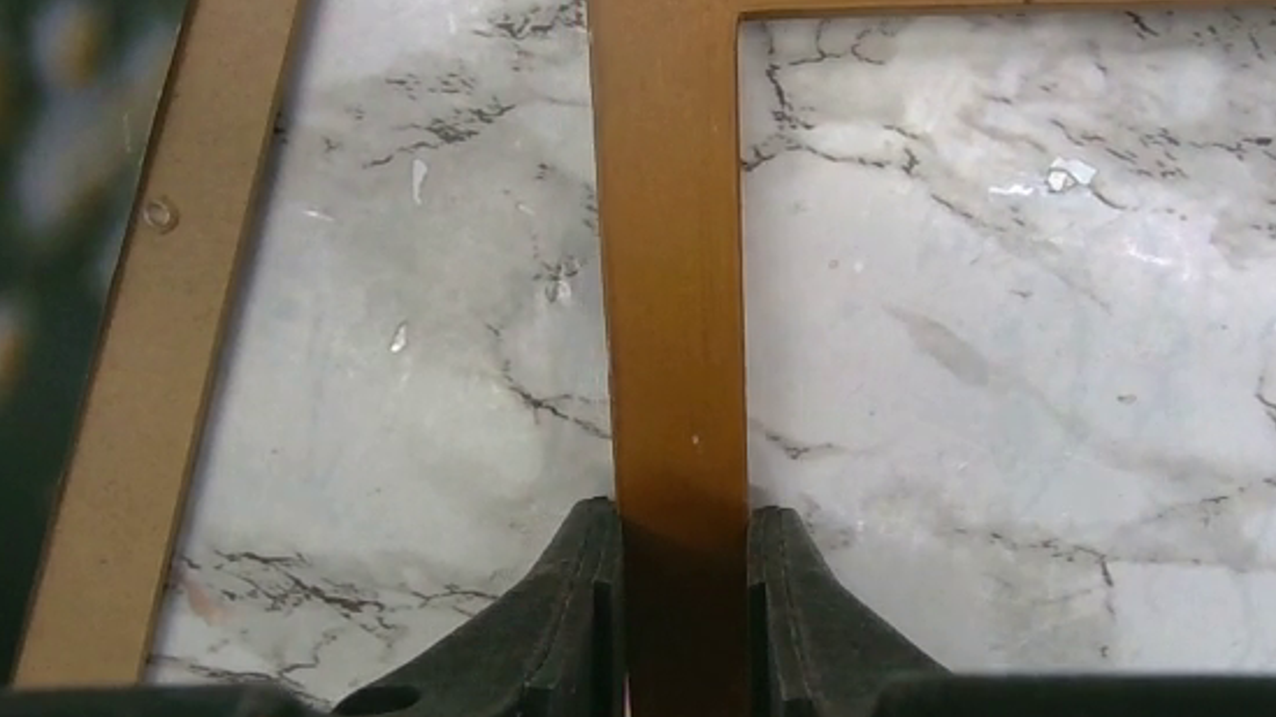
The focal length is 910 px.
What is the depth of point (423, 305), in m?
0.15
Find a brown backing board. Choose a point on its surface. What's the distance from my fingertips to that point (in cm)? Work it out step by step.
Where the fingertips would meet: pixel (697, 529), depth ≈ 14.9 cm
Brown backing board: pixel (112, 537), depth ≈ 15.1 cm
Forward = object depth - fingertip depth = 15.1 - 14.9 = 0.2 cm
Right of the fingertips ≈ -9.8 cm
Down from the fingertips ≈ 0.2 cm
Distance = √(forward² + right² + down²) = √(0.2² + (-9.8)² + 0.2²) = 9.8 cm
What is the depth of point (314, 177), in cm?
14.2
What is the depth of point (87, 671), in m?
0.16
